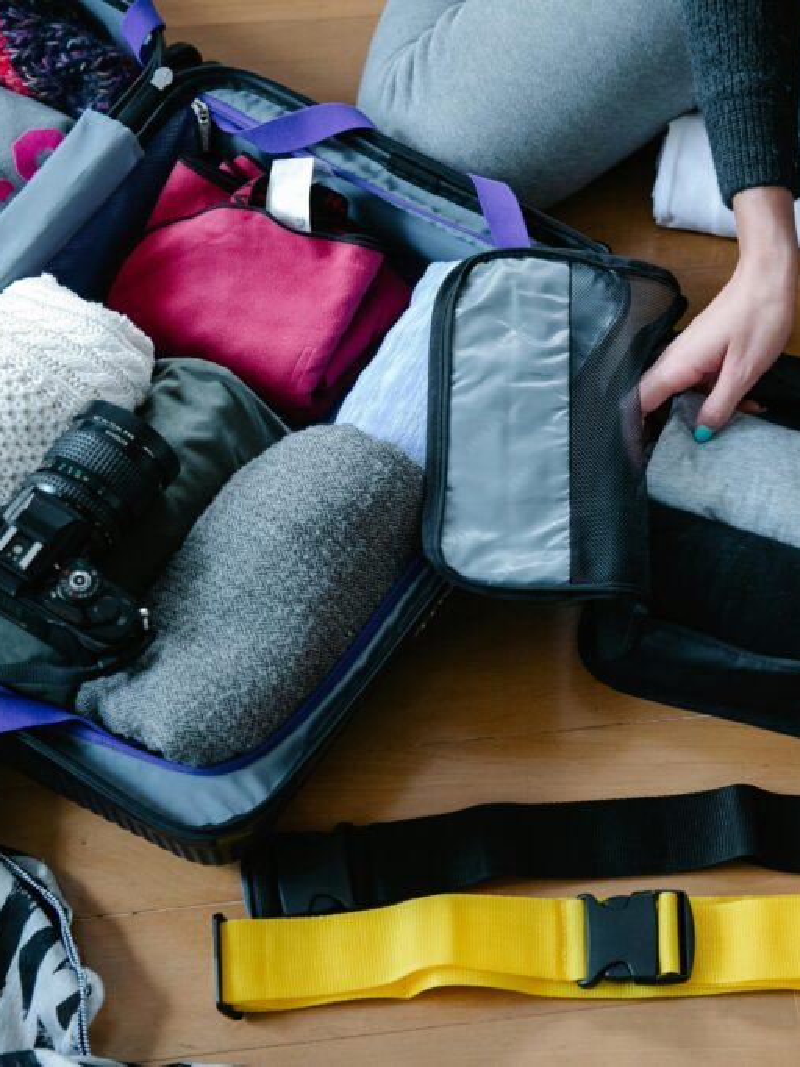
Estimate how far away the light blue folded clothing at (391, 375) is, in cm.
103.9
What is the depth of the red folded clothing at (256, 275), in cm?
109.0
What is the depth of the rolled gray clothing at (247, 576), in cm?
93.0
